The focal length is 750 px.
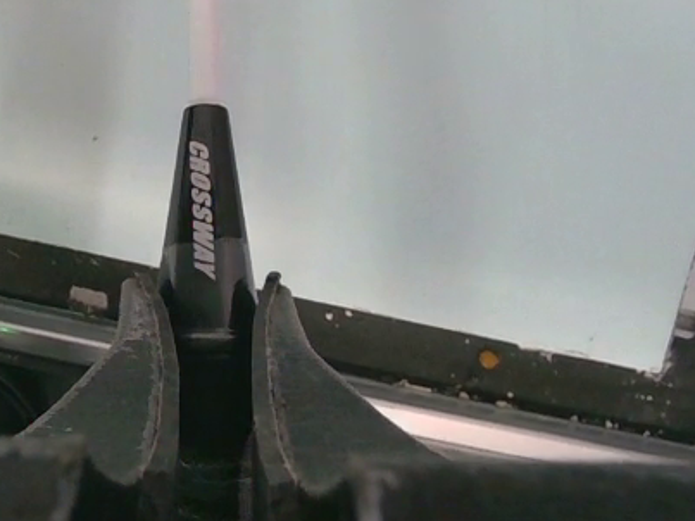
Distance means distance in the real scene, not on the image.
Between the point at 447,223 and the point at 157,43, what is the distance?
0.397 ft

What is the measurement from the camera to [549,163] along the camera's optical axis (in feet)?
0.90

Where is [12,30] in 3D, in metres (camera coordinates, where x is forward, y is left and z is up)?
(0.245, 0.118, 0.082)

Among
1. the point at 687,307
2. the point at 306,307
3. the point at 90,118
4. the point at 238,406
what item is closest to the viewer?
the point at 238,406

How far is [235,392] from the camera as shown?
119mm

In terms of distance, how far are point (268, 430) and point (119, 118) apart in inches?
7.87

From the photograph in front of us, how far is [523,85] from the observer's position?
0.880 feet

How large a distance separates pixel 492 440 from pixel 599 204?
93 millimetres

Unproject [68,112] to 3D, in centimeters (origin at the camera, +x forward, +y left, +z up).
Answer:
(25.2, 10.0, 5.3)

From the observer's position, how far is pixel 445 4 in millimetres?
260

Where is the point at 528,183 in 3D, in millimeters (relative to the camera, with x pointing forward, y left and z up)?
(275, -62, 28)

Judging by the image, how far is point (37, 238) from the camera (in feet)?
0.85

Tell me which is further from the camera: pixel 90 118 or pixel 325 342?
pixel 325 342

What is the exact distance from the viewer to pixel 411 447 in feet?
0.27

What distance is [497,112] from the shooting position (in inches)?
10.58

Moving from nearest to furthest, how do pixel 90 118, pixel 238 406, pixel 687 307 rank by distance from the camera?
pixel 238 406
pixel 90 118
pixel 687 307

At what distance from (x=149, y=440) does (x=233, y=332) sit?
4.8 cm

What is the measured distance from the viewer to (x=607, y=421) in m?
0.31

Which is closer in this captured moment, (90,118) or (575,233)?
(90,118)

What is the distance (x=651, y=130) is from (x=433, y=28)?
0.08m

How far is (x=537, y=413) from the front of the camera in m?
0.30

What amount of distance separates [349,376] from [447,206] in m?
0.07

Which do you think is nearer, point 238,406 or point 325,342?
point 238,406
